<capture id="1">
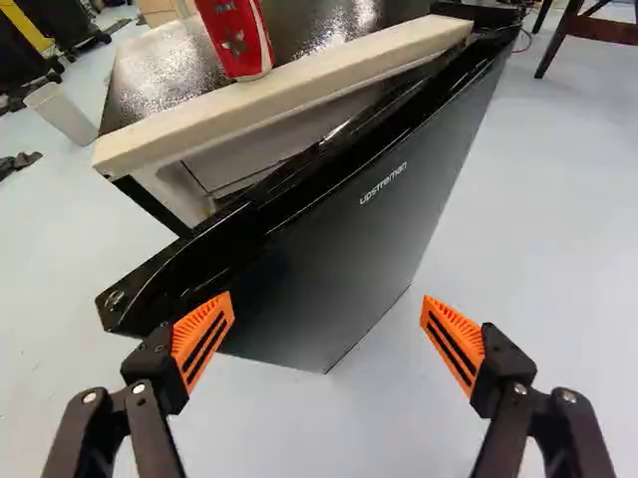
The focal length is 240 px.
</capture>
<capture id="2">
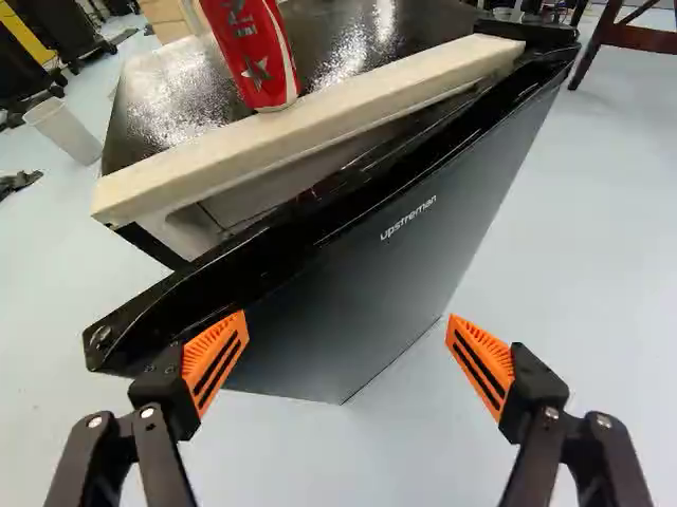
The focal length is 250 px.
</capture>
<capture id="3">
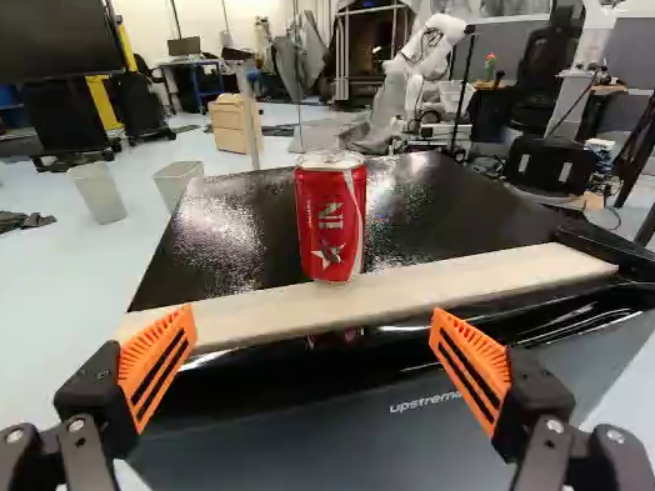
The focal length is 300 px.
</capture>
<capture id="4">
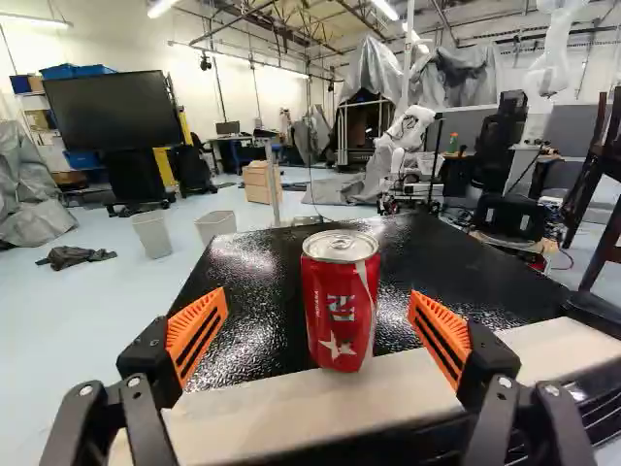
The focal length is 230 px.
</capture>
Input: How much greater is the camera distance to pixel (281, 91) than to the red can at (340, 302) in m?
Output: 7.140 meters more distance.
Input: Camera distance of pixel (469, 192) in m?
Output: Close to 2.801 meters.
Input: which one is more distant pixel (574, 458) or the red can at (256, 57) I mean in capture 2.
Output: Farther: the red can at (256, 57)
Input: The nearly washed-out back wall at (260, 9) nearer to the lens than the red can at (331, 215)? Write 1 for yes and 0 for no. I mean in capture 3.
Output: 0
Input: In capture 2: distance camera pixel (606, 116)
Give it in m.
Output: Approximately 1.314 meters.
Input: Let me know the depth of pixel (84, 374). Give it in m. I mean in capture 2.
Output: The depth is 0.986 meters.
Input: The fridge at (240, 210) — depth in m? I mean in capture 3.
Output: Roughly 0.401 meters from the viewpoint.
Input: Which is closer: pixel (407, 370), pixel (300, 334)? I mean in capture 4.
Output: Pixel (407, 370), by the look of it.
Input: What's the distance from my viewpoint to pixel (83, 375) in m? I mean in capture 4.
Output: Roughly 1.078 meters.
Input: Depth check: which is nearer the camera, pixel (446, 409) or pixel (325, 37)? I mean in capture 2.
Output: Going with pixel (325, 37).
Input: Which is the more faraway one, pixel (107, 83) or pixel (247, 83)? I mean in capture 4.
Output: Farther: pixel (247, 83)
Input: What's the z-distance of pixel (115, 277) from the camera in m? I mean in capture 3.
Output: The camera is 1.590 meters from pixel (115, 277).
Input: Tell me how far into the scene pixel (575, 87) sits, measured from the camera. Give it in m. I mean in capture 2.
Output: The camera is 1.453 meters from pixel (575, 87).
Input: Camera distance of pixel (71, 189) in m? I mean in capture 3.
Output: Roughly 2.826 meters from the viewpoint.
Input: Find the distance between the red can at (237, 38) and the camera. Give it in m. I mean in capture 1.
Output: About 0.223 meters from the camera.
